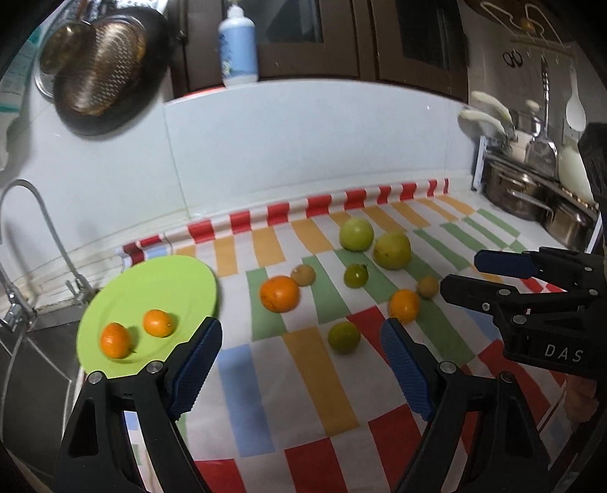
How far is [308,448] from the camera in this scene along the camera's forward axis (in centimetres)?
13.2

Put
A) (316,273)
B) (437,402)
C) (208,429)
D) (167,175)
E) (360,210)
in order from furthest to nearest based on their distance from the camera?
1. (360,210)
2. (167,175)
3. (316,273)
4. (208,429)
5. (437,402)

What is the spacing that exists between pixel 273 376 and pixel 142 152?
1.211ft

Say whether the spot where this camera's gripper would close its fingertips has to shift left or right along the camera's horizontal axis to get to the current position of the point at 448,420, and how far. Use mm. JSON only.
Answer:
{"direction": "right", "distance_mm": 43}

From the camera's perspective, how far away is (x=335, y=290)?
0.882ft

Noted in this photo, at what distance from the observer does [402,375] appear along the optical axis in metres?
0.083

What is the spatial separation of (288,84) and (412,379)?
39.6 cm

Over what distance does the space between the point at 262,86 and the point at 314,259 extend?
0.923 ft

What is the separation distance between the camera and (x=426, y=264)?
0.291m

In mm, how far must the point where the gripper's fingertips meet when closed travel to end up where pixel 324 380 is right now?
89

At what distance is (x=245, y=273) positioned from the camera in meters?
0.305

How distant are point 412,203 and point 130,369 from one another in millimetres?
552

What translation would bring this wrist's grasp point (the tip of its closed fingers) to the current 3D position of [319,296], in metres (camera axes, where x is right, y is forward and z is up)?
(0.021, 0.133, -0.010)

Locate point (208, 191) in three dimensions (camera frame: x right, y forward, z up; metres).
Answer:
(-0.156, 0.359, 0.112)

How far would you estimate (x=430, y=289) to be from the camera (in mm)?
233

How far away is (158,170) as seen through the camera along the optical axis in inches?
12.13

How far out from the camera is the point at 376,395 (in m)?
0.163

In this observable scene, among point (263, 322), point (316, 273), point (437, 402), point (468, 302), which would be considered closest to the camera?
point (437, 402)

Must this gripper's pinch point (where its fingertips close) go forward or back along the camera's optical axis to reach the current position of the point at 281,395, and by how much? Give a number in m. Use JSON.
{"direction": "forward", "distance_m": 0.041}

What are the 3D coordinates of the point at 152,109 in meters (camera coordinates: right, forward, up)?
(-0.228, 0.248, 0.227)

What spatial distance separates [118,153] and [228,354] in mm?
351

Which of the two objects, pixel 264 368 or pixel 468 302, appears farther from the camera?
pixel 264 368

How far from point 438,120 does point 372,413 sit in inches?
22.35

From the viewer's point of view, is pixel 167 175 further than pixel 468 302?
Yes

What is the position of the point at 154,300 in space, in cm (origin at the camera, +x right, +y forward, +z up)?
(-19.6, 26.5, -5.7)

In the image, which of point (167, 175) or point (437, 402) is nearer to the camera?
point (437, 402)

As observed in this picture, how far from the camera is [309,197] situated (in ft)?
1.299
